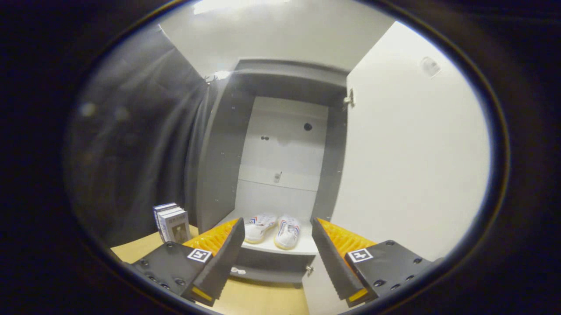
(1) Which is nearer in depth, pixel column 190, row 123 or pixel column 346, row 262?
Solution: Pixel column 346, row 262.
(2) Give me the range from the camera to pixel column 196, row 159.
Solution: Around 0.808 metres.
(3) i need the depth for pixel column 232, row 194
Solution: Around 0.553 metres.
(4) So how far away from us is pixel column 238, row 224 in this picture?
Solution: Around 0.129 metres.
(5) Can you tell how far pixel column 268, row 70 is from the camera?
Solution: Around 0.369 metres.
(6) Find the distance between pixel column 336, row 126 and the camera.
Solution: Around 0.485 metres.
